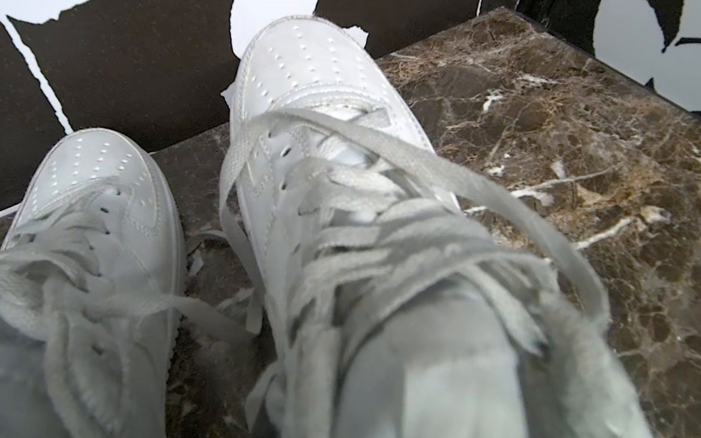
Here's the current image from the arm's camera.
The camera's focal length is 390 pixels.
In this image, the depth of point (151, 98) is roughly 26 cm.
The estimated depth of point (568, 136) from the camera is 30 cm.
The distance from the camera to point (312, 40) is 17 cm.
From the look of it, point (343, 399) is 7 cm from the camera.
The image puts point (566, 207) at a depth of 27 cm.
